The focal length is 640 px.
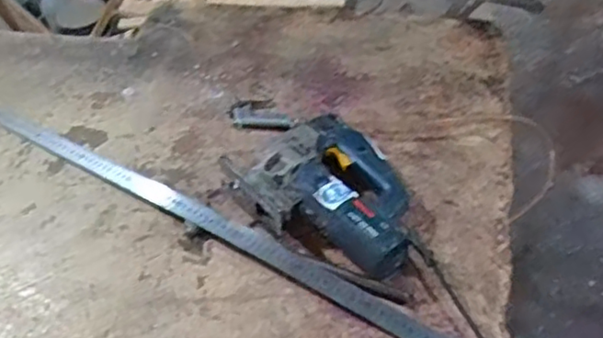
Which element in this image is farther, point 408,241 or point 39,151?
point 39,151

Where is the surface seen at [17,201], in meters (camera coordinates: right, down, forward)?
(-0.408, 0.047, 0.911)

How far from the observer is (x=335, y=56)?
3.550 feet

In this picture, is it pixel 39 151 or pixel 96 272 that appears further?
pixel 39 151

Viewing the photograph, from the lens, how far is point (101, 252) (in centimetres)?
85.3

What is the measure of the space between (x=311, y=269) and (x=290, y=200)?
0.300 feet

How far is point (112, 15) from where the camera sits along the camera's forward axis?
2.18 m

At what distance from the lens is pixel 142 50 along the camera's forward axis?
112.6cm

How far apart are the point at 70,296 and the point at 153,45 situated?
0.50m

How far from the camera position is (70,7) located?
2206 millimetres

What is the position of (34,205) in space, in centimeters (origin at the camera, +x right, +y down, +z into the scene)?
(-38.1, 5.2, 90.6)

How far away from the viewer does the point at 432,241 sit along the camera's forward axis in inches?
32.56

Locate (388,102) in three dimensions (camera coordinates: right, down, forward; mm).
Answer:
(138, -106, 1009)

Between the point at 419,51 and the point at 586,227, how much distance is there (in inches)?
33.21

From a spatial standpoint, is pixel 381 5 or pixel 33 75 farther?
pixel 381 5

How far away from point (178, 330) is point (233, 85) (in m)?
0.44

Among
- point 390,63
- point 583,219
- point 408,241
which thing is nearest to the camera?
point 408,241

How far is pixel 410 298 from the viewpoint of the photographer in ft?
2.54

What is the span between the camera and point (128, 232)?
2.852 ft

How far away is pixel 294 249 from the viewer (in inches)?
32.57

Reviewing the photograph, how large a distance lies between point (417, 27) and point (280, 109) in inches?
12.50

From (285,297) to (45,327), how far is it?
0.30 m

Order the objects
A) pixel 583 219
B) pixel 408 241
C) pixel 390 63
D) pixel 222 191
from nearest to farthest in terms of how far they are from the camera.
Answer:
pixel 408 241
pixel 222 191
pixel 390 63
pixel 583 219
